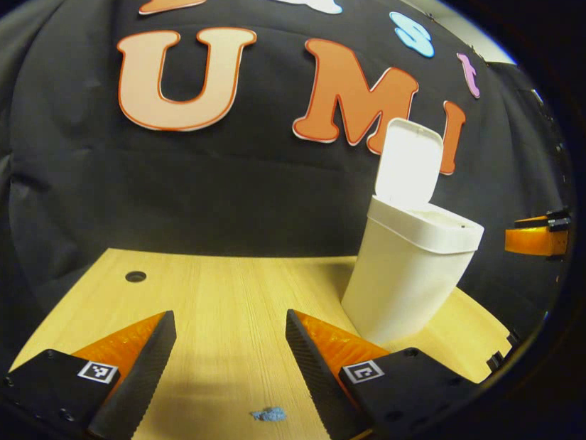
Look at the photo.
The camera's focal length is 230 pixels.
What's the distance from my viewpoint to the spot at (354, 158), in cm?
55.0 cm
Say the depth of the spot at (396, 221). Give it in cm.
37.6 cm
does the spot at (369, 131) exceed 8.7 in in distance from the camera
yes
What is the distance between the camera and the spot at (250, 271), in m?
0.571 m
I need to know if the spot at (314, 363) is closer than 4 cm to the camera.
no
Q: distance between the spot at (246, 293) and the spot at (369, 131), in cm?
53.4 cm
